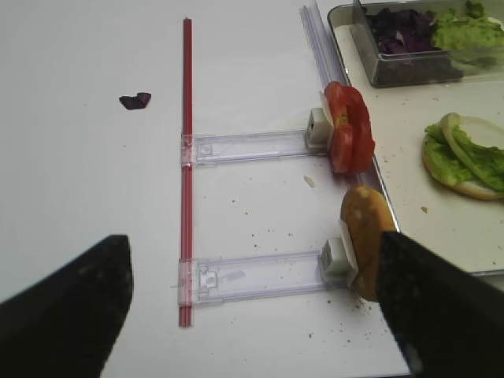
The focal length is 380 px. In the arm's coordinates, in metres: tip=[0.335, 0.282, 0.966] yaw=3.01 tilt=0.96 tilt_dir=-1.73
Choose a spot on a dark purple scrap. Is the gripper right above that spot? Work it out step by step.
Dark purple scrap: pixel (138, 101)
Going straight down, the gripper lands at: (244, 359)
Gap right in the picture ≈ -0.122 m
Gap up in the picture ≈ 0.271 m
Picture right, in the arm's axes = (cos(yaw), sin(yaw)) = (cos(3.01), sin(3.01)) = (-0.991, 0.131)
Picture up, in the arm's axes = (-sin(yaw), cos(yaw)) = (-0.131, -0.991)
Move = gap right × picture right + gap up × picture up = -0.122 × (-0.991, 0.131) + 0.271 × (-0.131, -0.991) = (0.085, -0.285) m
New position = tip + move = (0.335, 0.282) + (0.085, -0.285) = (0.420, -0.003) m
Length of the move = √(0.085² + (-0.285)²) = 0.297 m
Lined up (within 0.02 m)? 0.297 ≥ 0.02, so no
